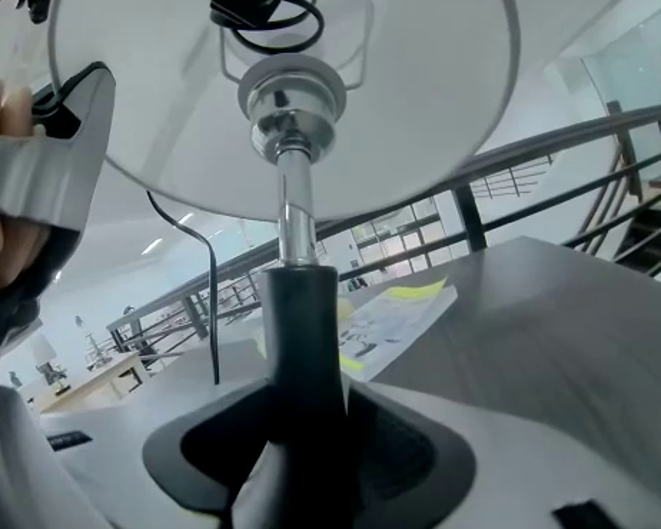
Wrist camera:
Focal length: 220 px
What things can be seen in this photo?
A lamp, railings, a dark tabletop, paper, a cable and part of a hand
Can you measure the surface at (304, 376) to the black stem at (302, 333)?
0.017 metres
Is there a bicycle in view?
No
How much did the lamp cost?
Can't tell from the photo
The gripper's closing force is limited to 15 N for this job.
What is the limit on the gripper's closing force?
The closing force is limited to 15 N.
